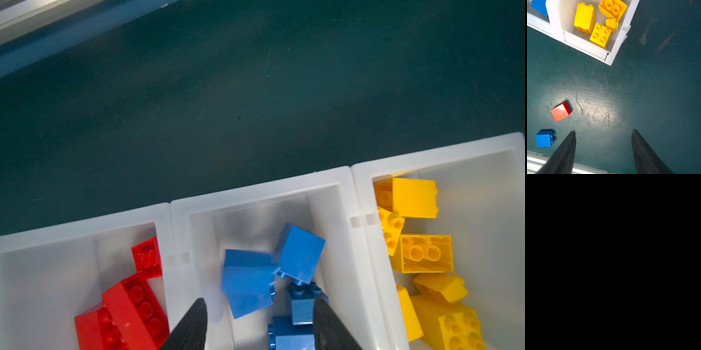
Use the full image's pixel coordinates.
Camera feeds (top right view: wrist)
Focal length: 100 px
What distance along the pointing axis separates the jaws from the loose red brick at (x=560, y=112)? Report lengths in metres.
0.13 metres more.

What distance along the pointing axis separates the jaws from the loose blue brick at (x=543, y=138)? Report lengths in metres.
0.10 metres more.

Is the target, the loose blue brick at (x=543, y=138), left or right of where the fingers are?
Left, judging by the image.

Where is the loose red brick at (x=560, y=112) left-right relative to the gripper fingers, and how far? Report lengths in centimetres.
It's 10 centimetres to the left.

